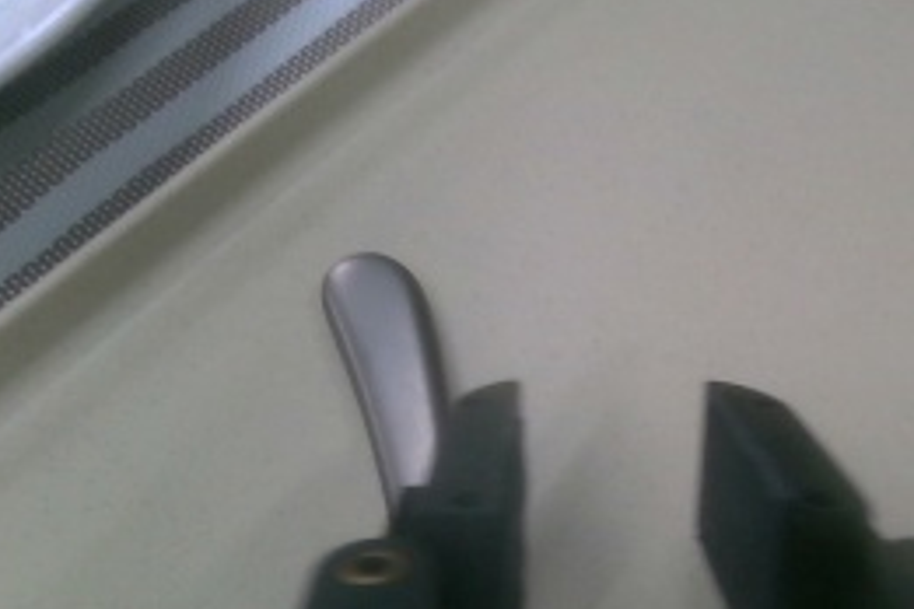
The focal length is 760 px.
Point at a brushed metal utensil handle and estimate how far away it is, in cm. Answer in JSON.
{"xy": [376, 306], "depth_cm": 14.5}
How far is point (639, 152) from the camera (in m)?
0.163
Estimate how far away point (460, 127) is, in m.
0.165
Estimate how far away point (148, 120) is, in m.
0.168
